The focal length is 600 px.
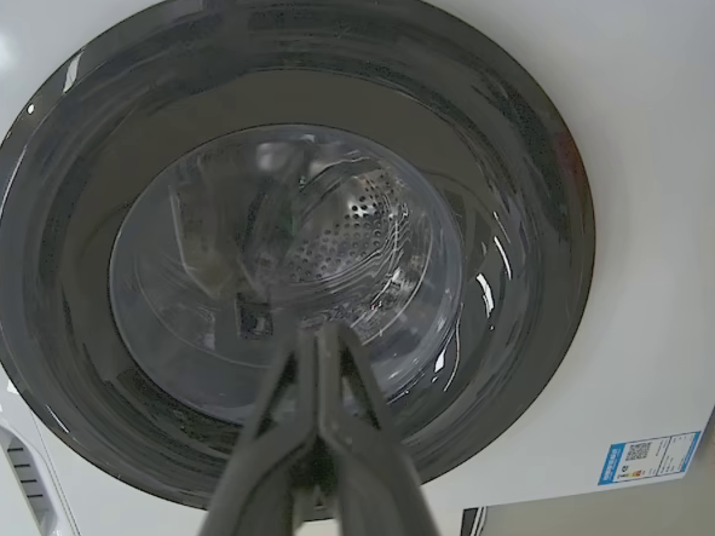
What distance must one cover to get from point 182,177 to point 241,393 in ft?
0.72

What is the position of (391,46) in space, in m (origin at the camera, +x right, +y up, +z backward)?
(0.021, 0.135, -0.363)

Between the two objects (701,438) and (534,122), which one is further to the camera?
(701,438)

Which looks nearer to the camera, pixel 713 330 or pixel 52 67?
pixel 52 67

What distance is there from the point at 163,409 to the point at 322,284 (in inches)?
7.05

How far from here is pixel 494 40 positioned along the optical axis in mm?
385

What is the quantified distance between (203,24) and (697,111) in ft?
1.17

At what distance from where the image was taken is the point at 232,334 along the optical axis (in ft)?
1.80

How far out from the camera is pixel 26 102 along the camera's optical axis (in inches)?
14.47

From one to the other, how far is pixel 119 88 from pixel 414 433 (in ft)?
1.30

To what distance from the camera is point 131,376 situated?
0.51 metres

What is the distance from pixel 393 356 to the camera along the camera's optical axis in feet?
1.86

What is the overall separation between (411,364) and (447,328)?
51 mm

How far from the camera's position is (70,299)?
0.45 metres

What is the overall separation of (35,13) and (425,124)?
255 millimetres

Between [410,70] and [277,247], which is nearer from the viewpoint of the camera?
[410,70]

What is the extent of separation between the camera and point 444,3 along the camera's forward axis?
0.37 m

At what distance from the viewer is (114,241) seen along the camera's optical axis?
442 mm

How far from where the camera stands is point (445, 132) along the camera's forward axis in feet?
1.34

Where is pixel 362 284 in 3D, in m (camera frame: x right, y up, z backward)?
(0.004, -0.016, -0.543)

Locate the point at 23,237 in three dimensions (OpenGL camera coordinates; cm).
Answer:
(-23.9, 2.1, -40.9)
